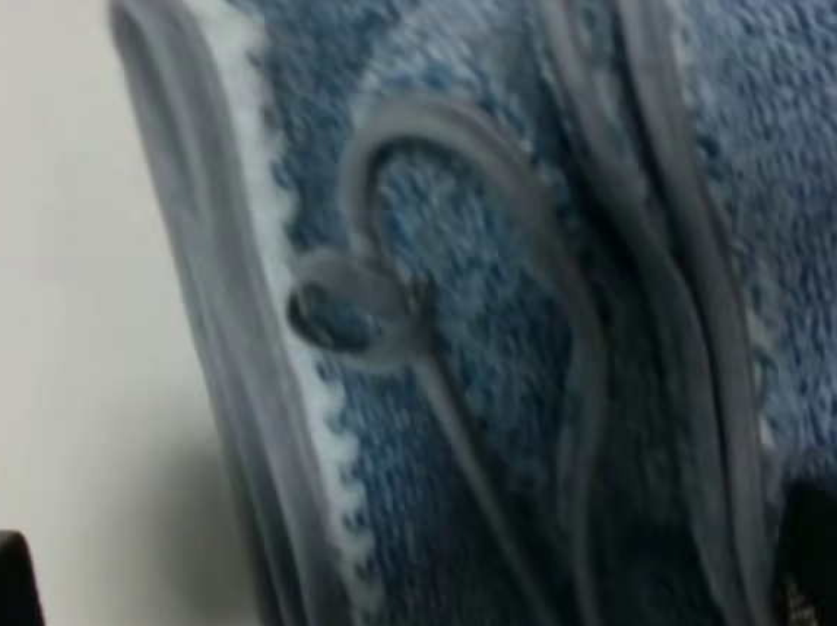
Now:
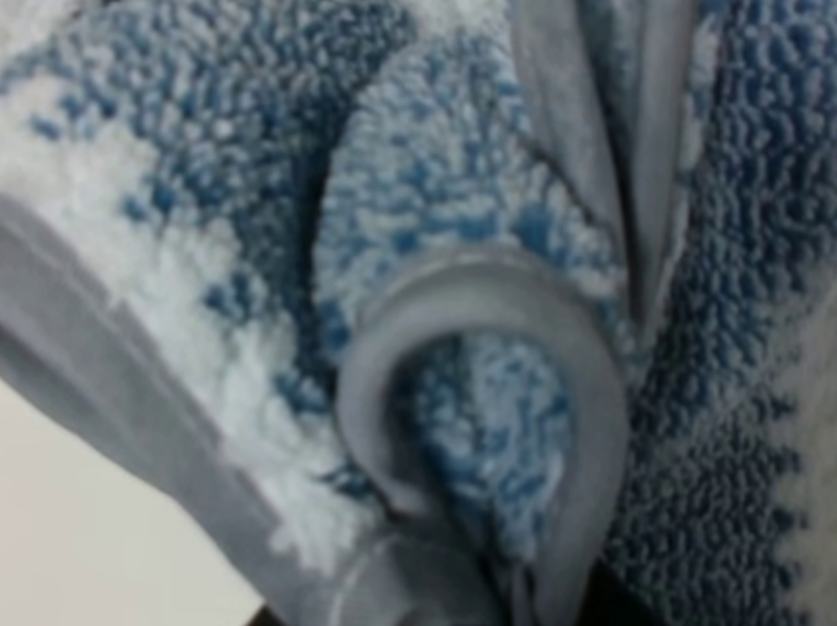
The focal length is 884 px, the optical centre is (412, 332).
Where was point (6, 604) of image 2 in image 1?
out of view
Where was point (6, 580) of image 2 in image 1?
out of view
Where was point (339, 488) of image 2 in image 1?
moved
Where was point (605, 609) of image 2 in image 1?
on the gripper
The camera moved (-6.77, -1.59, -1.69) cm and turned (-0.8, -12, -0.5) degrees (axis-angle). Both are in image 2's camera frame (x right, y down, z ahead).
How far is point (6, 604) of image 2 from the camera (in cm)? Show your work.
Match in image 1: out of view, so can't triangulate
Estimated depth ≈ 18.7 cm
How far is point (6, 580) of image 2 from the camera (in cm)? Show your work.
Match in image 1: out of view, so can't triangulate
Estimated depth ≈ 18.7 cm
